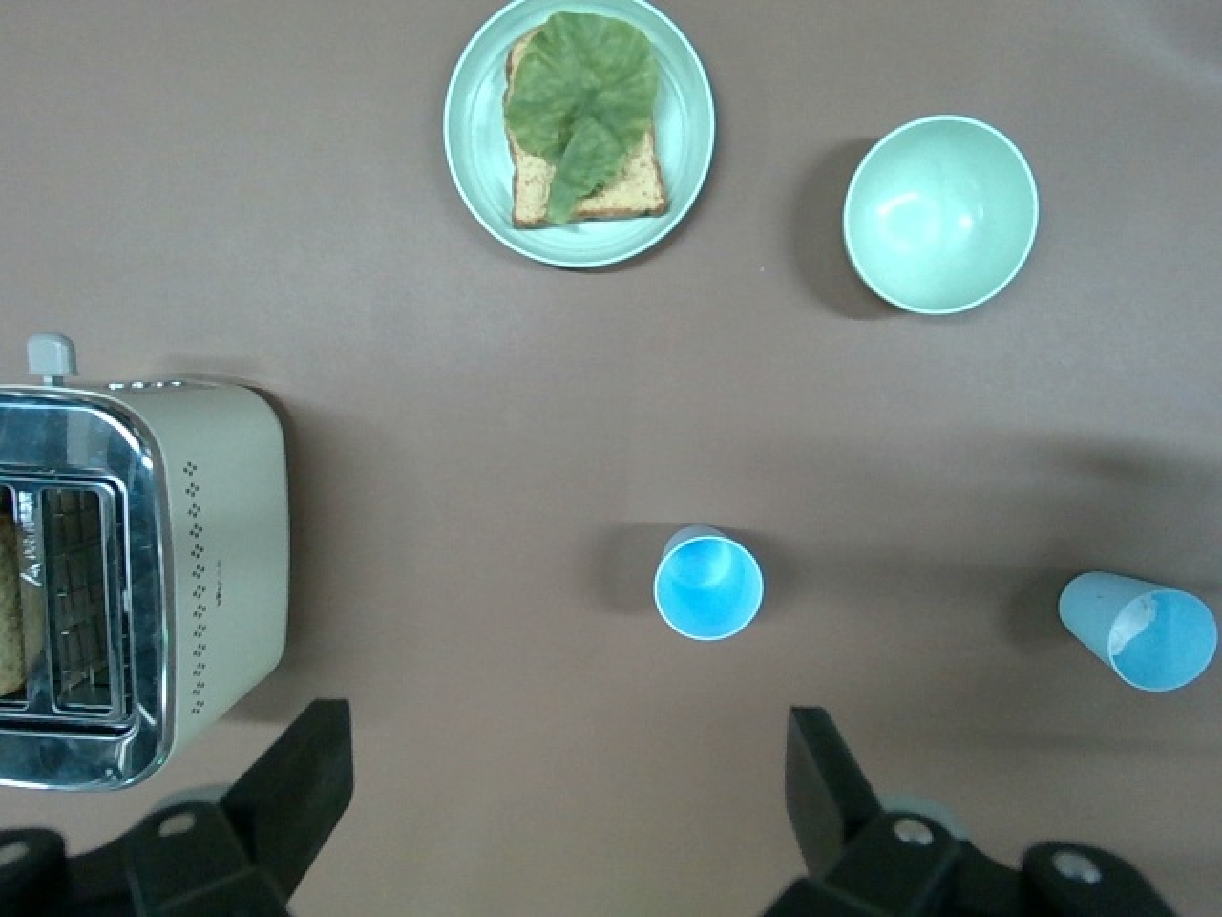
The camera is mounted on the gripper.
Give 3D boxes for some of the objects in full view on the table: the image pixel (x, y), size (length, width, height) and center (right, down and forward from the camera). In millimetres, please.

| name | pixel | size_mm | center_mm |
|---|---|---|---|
| mint green bowl | [942, 213] | [130, 129, 50] | [236, -176, 543] |
| blue plastic cup | [709, 585] | [78, 75, 67] | [72, 93, 575] |

